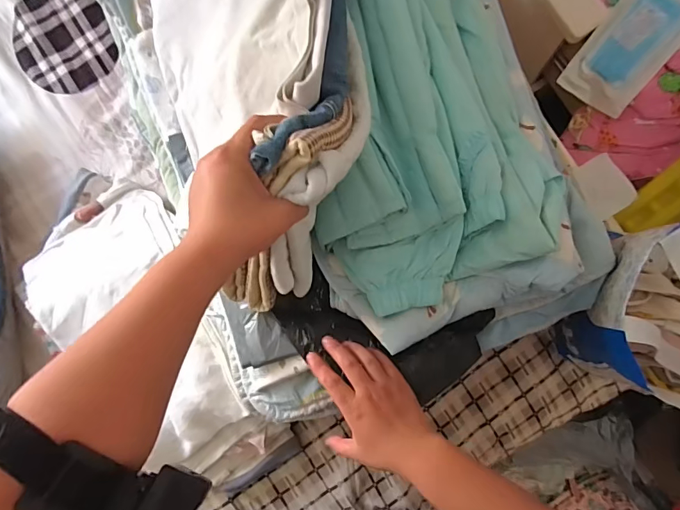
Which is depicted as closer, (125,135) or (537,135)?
(537,135)

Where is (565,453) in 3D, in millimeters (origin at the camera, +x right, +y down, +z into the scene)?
(457, 401, 781)

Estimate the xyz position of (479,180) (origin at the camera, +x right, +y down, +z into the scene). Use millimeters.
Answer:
(146, -76, 428)

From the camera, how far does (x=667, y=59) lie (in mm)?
696

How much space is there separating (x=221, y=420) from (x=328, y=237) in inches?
12.86

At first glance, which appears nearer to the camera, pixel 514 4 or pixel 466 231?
pixel 466 231

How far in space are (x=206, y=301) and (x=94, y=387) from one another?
8.7cm

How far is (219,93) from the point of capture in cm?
44.7

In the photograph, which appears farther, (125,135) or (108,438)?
(125,135)

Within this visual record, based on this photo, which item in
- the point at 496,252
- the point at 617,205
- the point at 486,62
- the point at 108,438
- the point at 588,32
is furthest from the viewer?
the point at 588,32

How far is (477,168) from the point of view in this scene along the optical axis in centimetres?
43.1

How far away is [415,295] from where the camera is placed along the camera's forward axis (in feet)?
1.443

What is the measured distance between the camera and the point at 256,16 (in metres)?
0.417

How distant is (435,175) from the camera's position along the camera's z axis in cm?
43.4

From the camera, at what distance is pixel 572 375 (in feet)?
2.167

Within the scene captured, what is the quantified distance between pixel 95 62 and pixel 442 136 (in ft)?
2.144

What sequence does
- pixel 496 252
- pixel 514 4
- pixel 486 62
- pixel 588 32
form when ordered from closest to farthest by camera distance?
pixel 496 252
pixel 486 62
pixel 588 32
pixel 514 4

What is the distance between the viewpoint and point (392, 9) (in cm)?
44.0

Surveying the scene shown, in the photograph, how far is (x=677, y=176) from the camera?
693mm

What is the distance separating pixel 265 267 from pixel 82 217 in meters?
0.467

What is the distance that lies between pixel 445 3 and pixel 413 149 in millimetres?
174

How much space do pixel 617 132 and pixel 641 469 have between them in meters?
0.715

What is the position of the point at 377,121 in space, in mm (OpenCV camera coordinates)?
(43, -140, 456)
